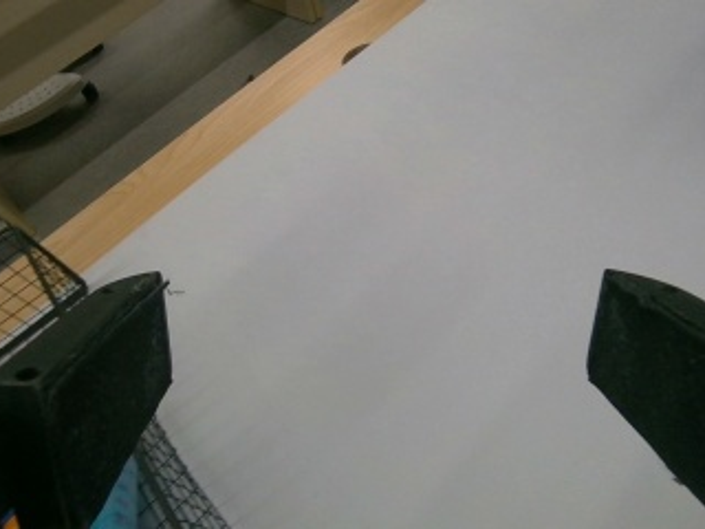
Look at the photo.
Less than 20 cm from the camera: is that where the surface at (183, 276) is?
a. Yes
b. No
b
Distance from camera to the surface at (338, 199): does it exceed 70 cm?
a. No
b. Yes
a
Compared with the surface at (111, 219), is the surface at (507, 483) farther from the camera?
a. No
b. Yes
a
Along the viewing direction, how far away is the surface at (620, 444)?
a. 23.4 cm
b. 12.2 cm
a
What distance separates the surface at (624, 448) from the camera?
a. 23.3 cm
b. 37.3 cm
a
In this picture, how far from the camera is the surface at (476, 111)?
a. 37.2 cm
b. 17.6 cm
a
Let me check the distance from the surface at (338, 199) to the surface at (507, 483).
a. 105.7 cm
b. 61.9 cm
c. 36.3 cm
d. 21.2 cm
d
